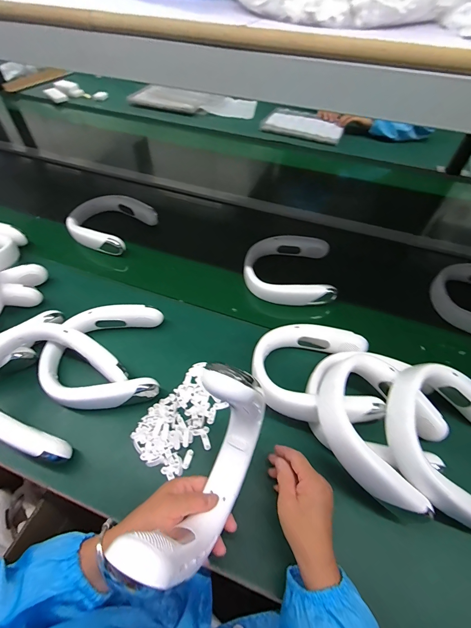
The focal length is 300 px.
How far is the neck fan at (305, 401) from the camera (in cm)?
52.6
